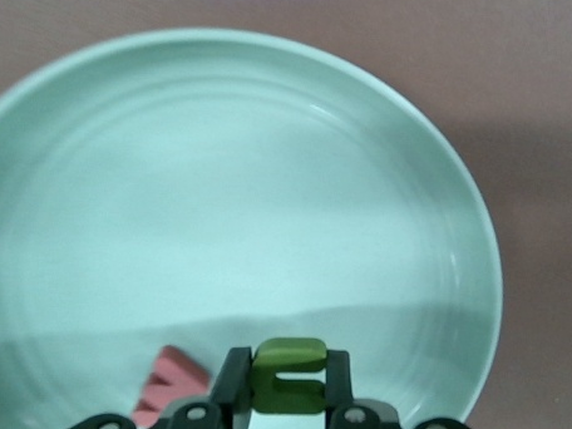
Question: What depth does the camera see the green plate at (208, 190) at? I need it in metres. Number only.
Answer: 0.176

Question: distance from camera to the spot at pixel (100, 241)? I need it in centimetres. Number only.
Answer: 18.2

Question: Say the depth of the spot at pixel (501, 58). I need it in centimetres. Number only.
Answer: 16.5

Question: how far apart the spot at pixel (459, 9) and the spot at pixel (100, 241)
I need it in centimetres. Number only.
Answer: 15.1

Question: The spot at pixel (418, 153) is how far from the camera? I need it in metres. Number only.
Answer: 0.158

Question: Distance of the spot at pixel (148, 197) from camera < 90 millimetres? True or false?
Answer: false

